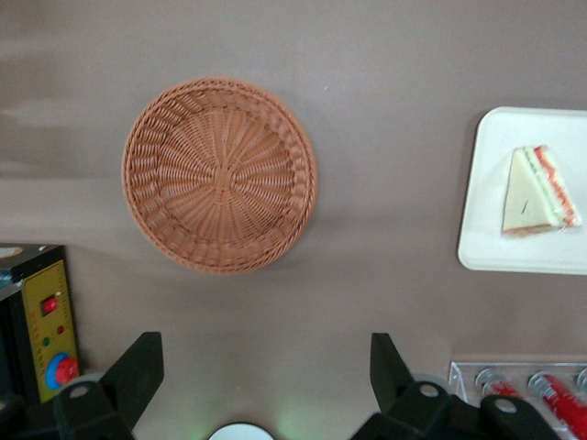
For this image, determine the depth of the sandwich. In meters, please. Roughly is fine. Format: JSON
Answer: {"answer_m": 0.51}
I'm curious how wide the basket is. In meters, please. Roughly is fine. Format: JSON
Answer: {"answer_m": 0.29}
Give the 3D distance separating the sandwich near column 539, row 192 and the basket near column 220, row 175. In meters, please. Roughly is fine. Format: JSON
Answer: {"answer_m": 0.48}
